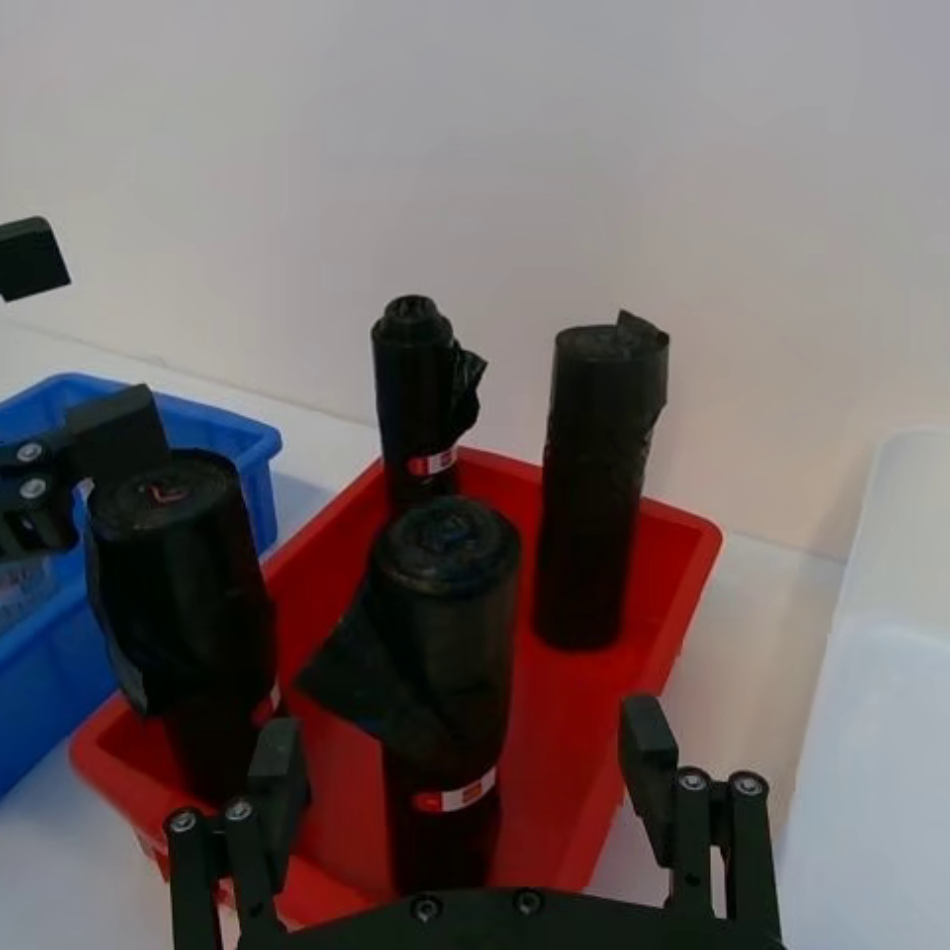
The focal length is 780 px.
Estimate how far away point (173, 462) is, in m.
0.25
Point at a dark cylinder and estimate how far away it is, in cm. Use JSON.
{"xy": [177, 592], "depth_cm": 23.2}
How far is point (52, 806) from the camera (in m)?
0.33
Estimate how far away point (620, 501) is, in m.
0.34
